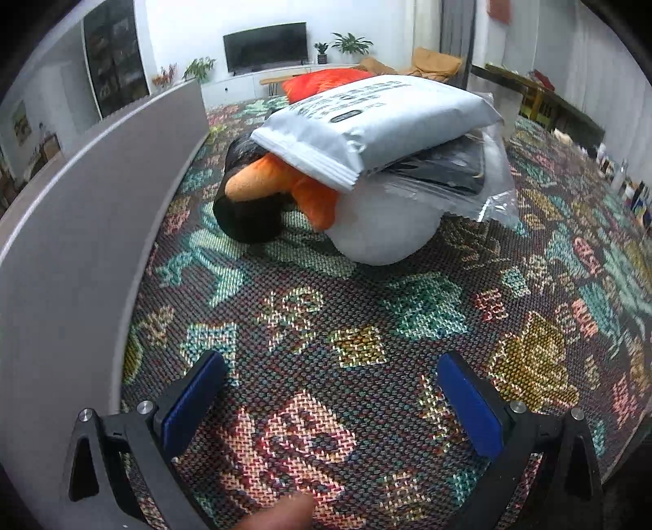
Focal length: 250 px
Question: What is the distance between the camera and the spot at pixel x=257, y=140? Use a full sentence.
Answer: The spot at pixel x=257, y=140 lies at roughly 122mm from the camera.

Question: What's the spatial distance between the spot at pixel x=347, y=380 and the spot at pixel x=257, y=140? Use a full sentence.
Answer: From the spot at pixel x=347, y=380 to the spot at pixel x=257, y=140 it is 135mm.

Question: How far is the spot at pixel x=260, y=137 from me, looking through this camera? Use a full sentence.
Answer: The distance from the camera to the spot at pixel x=260, y=137 is 119mm.

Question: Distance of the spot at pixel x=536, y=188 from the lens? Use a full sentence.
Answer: The image puts the spot at pixel x=536, y=188 at a depth of 218mm.

